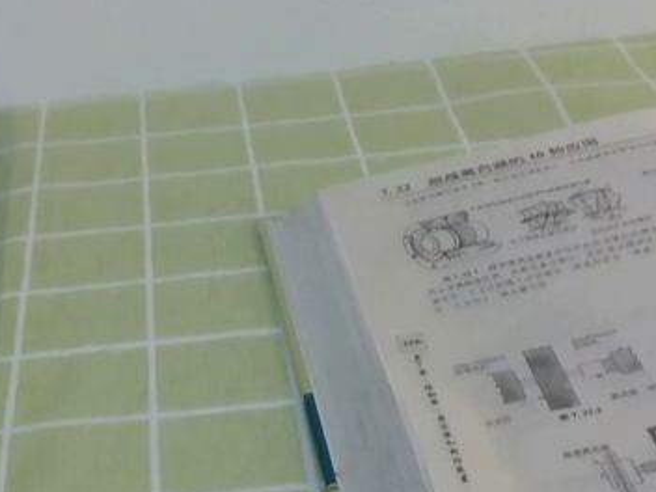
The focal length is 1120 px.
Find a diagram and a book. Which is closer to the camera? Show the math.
Diagram: pixel (438, 239), depth ≈ 42.5 cm
Book: pixel (578, 341), depth ≈ 36.5 cm
Depths: 36.5 < 42.5
Closer to the camera: book
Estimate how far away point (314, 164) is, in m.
0.519
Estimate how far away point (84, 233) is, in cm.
48.6
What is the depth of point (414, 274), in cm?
41.0
